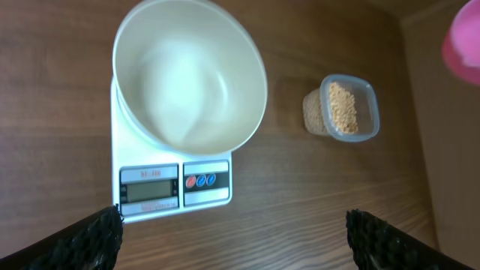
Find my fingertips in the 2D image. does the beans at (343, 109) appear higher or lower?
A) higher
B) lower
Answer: A) higher
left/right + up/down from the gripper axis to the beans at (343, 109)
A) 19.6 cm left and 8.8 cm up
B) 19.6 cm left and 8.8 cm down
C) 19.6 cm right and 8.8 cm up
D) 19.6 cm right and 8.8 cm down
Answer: D) 19.6 cm right and 8.8 cm down
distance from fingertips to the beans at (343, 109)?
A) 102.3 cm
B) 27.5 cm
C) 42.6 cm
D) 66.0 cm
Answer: C) 42.6 cm
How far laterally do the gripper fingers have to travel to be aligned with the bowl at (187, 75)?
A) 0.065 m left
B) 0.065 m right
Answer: A) 0.065 m left
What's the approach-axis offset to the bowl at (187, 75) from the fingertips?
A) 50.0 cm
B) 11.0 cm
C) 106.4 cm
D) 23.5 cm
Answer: D) 23.5 cm
